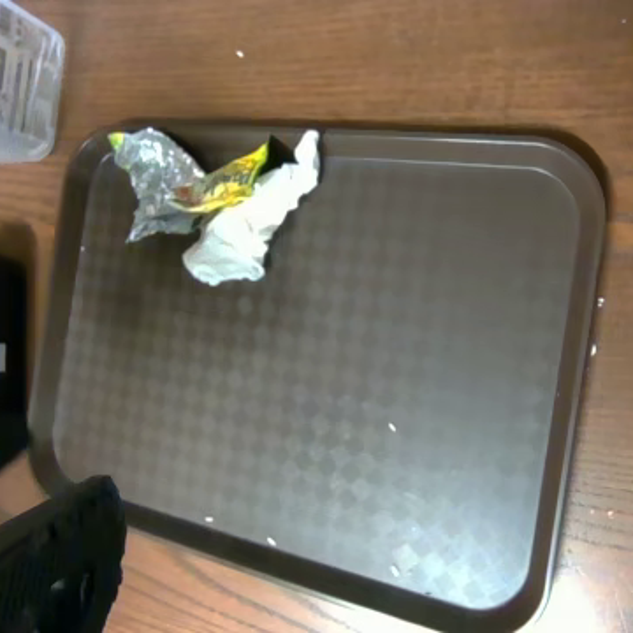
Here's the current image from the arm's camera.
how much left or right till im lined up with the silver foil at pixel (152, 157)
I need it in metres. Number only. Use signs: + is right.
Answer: -0.176
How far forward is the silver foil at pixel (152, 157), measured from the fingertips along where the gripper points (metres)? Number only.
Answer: 0.358
